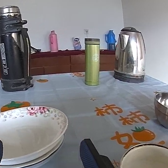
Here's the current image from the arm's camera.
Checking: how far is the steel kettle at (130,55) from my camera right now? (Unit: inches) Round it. 26 inches
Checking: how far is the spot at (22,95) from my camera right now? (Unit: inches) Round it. 19 inches
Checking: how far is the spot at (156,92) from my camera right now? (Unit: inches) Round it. 22 inches
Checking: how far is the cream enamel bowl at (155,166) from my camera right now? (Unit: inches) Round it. 8 inches
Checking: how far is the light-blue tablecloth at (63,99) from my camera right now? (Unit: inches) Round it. 18 inches
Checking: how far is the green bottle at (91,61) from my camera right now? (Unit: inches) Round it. 23 inches
